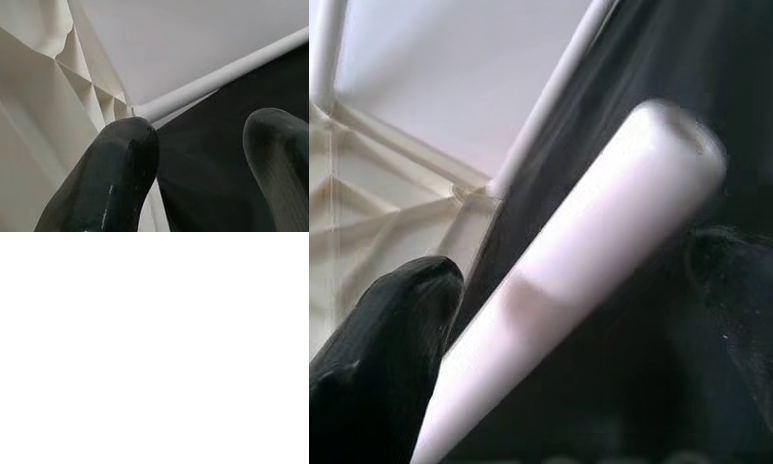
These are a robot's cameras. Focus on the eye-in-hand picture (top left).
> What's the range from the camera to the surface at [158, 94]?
69.1 centimeters.
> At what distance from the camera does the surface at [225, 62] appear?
71.2 centimeters.
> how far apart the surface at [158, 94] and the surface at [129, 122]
About 60.4 centimeters apart.
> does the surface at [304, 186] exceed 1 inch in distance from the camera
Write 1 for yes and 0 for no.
1
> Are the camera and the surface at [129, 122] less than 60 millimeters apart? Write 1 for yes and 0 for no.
0
